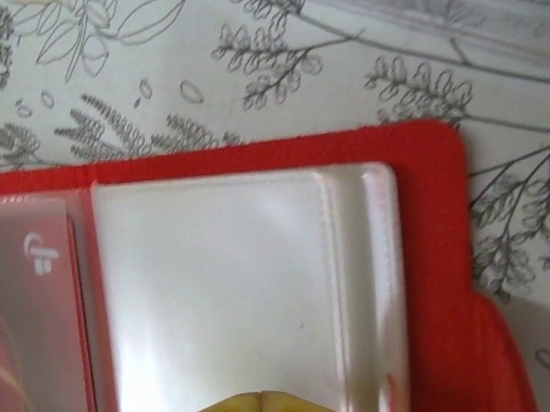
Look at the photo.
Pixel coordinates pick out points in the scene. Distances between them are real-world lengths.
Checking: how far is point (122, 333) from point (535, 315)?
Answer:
About 8 centimetres
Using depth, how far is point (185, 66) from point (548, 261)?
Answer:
About 8 centimetres
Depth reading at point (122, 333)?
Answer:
About 11 centimetres
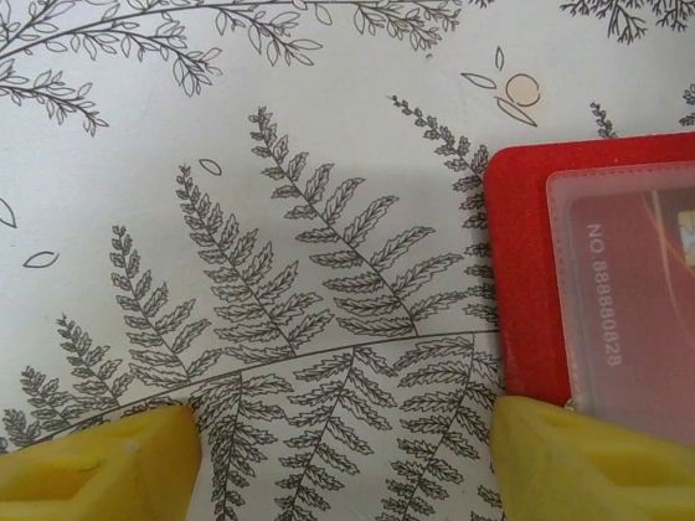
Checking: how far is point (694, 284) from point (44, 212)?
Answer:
About 13 centimetres
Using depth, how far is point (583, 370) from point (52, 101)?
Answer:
About 12 centimetres
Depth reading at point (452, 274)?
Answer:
About 10 centimetres
